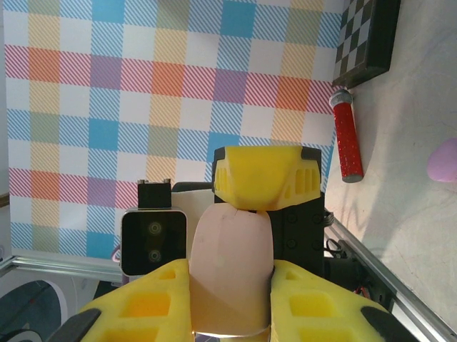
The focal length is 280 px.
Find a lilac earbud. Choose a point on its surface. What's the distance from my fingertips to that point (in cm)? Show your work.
Where the fingertips would meet: pixel (229, 277), depth ~ 9.3 cm
Lilac earbud: pixel (441, 167), depth ~ 32.5 cm
Forward = object depth - fingertip depth = 32.5 - 9.3 = 23.2 cm
Right of the fingertips ~ 25.2 cm
Down from the fingertips ~ -4.0 cm
Straight-line distance = sqrt(forward**2 + right**2 + down**2) = sqrt(23.2**2 + 25.2**2 + (-4.0)**2) = 34.5 cm
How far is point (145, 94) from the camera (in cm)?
78.7
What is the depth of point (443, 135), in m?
0.362
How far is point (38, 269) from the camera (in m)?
0.866
